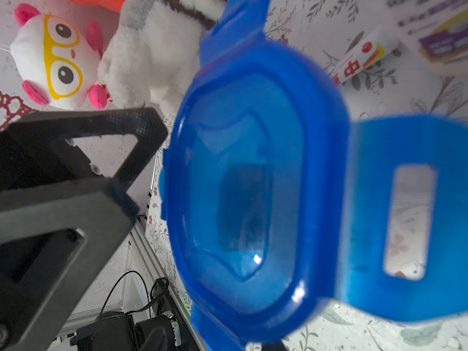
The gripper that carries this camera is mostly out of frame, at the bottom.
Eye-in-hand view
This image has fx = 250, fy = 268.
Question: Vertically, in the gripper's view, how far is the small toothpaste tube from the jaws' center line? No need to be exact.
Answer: Up 0.10 m

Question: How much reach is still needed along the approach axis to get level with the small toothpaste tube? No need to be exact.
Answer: About 0.13 m

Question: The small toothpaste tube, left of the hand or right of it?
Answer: Right

